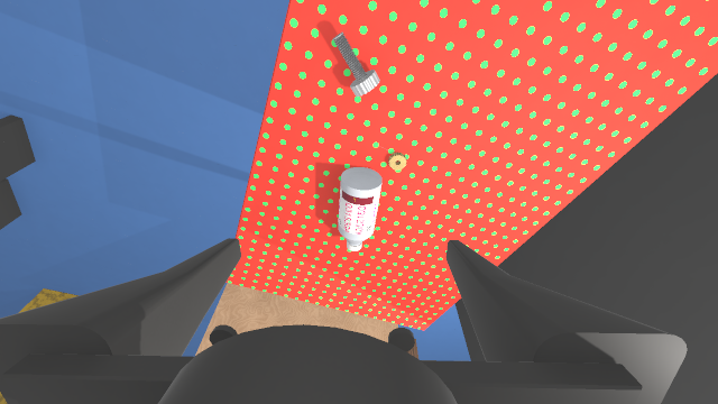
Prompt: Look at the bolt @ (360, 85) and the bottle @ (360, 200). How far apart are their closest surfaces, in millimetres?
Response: 124 millimetres

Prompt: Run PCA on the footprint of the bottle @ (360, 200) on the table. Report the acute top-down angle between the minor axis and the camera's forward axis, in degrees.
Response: 85°

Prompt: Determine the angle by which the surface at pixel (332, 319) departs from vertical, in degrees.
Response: 0°

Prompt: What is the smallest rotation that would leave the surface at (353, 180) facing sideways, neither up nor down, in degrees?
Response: 0°

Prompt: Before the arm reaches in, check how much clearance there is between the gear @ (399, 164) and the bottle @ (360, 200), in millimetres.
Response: 21 millimetres

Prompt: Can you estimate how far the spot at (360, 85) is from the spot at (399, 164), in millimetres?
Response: 150 millimetres

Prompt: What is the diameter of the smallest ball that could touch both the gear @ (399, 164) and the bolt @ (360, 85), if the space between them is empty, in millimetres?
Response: 116 millimetres

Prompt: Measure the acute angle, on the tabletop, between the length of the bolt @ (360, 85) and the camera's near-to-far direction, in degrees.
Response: 32°

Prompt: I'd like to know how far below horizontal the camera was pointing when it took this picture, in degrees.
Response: 52°

